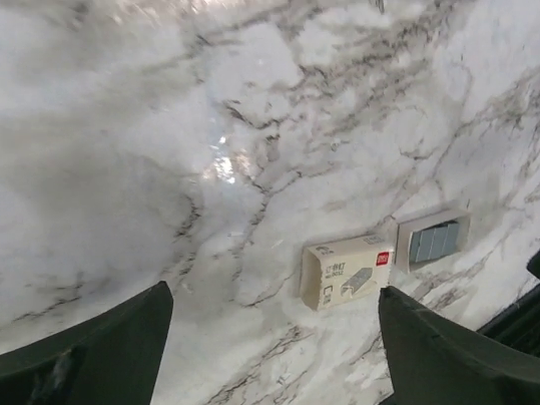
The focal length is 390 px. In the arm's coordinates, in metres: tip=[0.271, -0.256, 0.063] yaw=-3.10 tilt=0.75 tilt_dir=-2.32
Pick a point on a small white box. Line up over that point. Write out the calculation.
Small white box: at (409, 229)
Spot straight below the gripper: (221, 253)
Error right in the image ≈ 0.121 m
Error up in the image ≈ -0.009 m, after correcting for the viewing angle (in raw pixels, the point is above the landing spot)
Image right, in the arm's axes = (cos(yaw), sin(yaw)) = (cos(-3.10), sin(-3.10)) = (-0.999, -0.042)
Image up, in the arm's axes = (-sin(yaw), cos(yaw)) = (0.042, -0.999)
Move = error right * image right + error up * image up = 0.121 * (-0.999, -0.042) + (-0.009) * (0.042, -0.999) = (-0.121, 0.004) m
Goal = tip + move = (0.271, -0.256) + (-0.121, 0.004) = (0.150, -0.252) m
Distance to move = sqrt((-0.121)^2 + 0.004^2) = 0.121 m
Lined up already (within 0.02 m)? 0.121 >= 0.02, so no
